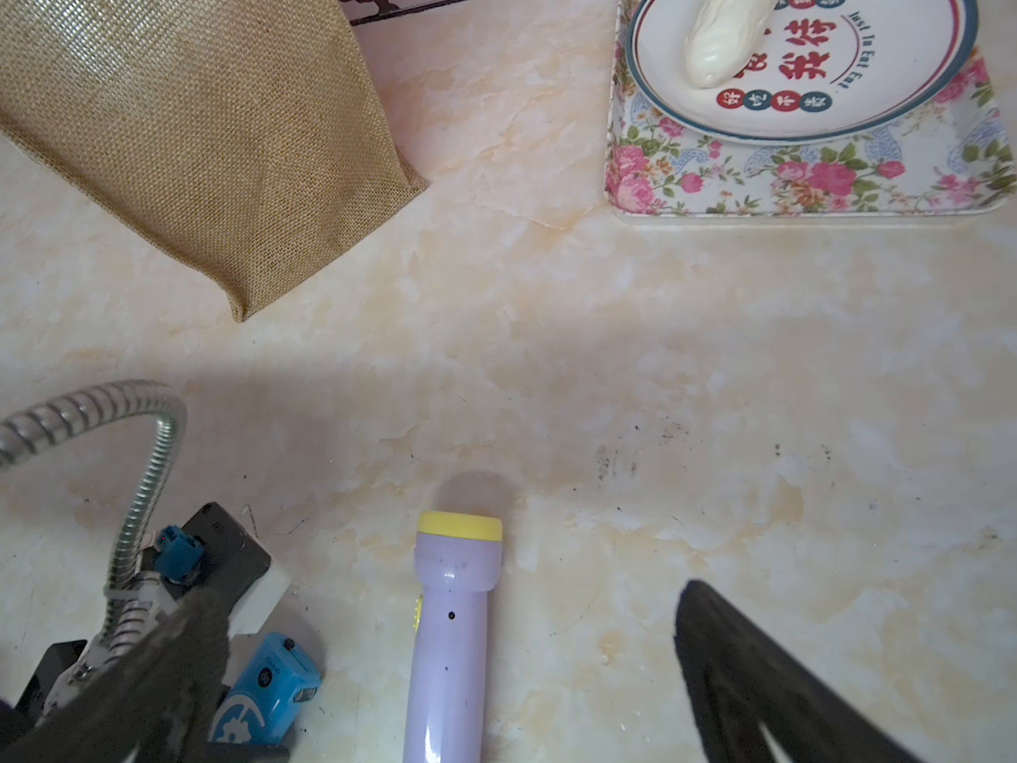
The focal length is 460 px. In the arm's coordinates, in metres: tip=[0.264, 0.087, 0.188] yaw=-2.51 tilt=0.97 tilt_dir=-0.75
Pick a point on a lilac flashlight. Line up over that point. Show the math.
Lilac flashlight: pixel (460, 543)
Where the gripper would land: (541, 612)
Error right in the image ≈ -0.033 m
Error up in the image ≈ 0.028 m
Image right, in the arm's axes = (cos(yaw), sin(yaw)) = (cos(-2.51), sin(-2.51)) = (-0.807, -0.590)
Image up, in the arm's axes = (-sin(yaw), cos(yaw)) = (0.590, -0.807)
Move = error right × image right + error up × image up = -0.033 × (-0.807, -0.590) + 0.028 × (0.590, -0.807) = (0.043, -0.003) m
Goal = tip + move = (0.264, 0.087) + (0.043, -0.003) = (0.307, 0.084) m
Length of the move = √(0.043² + (-0.003)²) = 0.043 m
Lined up already (within 0.02 m)? 0.043 ≥ 0.02, so no
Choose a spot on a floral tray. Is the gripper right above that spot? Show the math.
Floral tray: pixel (931, 163)
Where the gripper would land: (541, 612)
Error right in the image ≈ 0.255 m
Error up in the image ≈ 0.226 m
Image right, in the arm's axes = (cos(yaw), sin(yaw)) = (cos(-2.51), sin(-2.51)) = (-0.807, -0.590)
Image up, in the arm's axes = (-sin(yaw), cos(yaw)) = (0.590, -0.807)
Move = error right × image right + error up × image up = 0.255 × (-0.807, -0.590) + 0.226 × (0.590, -0.807) = (-0.072, -0.333) m
Goal = tip + move = (0.264, 0.087) + (-0.072, -0.333) = (0.192, -0.246) m
Length of the move = √((-0.072)² + (-0.333)²) = 0.341 m
Lined up (within 0.02 m)? 0.341 ≥ 0.02, so no
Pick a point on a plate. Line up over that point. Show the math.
Plate: pixel (867, 43)
Where the gripper would land: (541, 612)
Error right in the image ≈ 0.250 m
Error up in the image ≈ 0.321 m
Image right, in the arm's axes = (cos(yaw), sin(yaw)) = (cos(-2.51), sin(-2.51)) = (-0.807, -0.590)
Image up, in the arm's axes = (-sin(yaw), cos(yaw)) = (0.590, -0.807)
Move = error right × image right + error up × image up = 0.250 × (-0.807, -0.590) + 0.321 × (0.590, -0.807) = (-0.012, -0.407) m
Goal = tip + move = (0.264, 0.087) + (-0.012, -0.407) = (0.252, -0.320) m
Length of the move = √((-0.012)² + (-0.407)²) = 0.407 m
Lined up already (within 0.02 m)? 0.407 ≥ 0.02, so no
